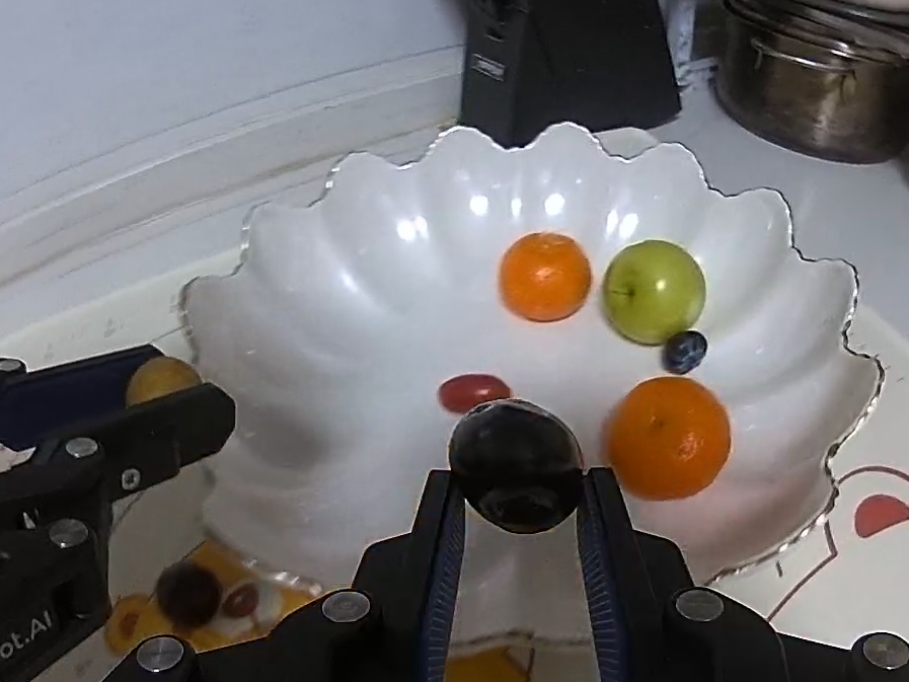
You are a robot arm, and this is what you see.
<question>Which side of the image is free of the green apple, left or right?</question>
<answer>left</answer>
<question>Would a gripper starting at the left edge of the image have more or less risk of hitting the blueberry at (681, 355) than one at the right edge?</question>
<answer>less</answer>
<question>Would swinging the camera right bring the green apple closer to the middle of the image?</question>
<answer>yes</answer>
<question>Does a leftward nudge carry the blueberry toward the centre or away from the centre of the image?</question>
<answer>toward the centre</answer>
